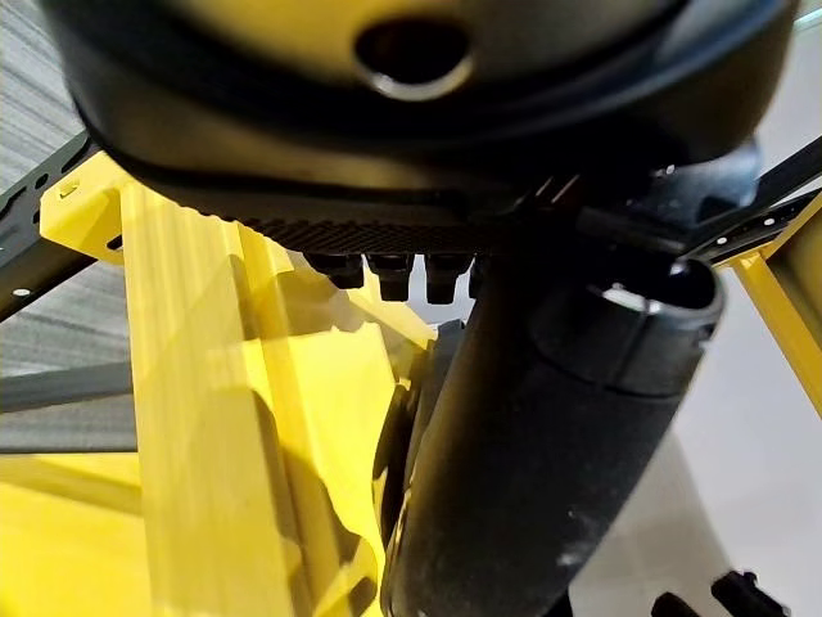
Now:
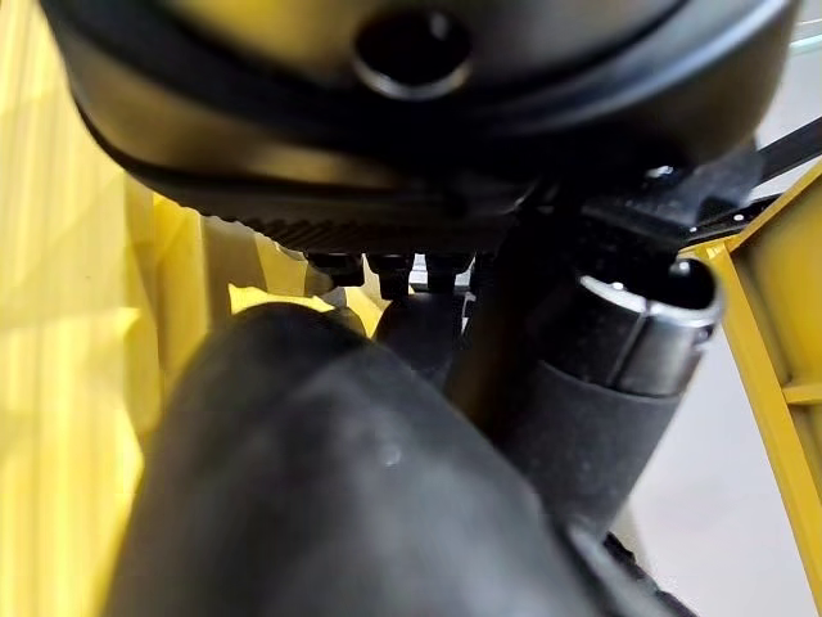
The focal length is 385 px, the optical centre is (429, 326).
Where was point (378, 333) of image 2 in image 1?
[445, 466]
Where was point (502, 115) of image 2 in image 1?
on the gripper
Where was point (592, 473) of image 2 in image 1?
on the gripper
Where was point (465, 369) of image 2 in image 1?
on the gripper
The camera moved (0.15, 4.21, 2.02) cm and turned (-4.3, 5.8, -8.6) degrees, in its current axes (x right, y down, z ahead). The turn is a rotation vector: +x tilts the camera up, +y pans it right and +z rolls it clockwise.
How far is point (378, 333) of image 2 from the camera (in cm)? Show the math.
Match in image 1: (445, 466)
Lens distortion: small
Corrected for the turn = (445, 466) rotated by (4.3, -5.8, 8.6) degrees = (388, 433)
Shift in y = 433 - 333 = 100 px
Pixels from centre = 433 - 326 = 107 px
Depth = (focal length * move down - pixels from centre * move ahead) / shift = (385 * 4.21 - 107 * 2.02) / 100 = (1620.85 - 216.14) / 100 = 1404.71 / 100 = 14.0 cm
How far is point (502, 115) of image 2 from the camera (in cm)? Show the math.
Match in image 1: it moves with the camera, so can't triangulate
Depth: about 4.3 cm
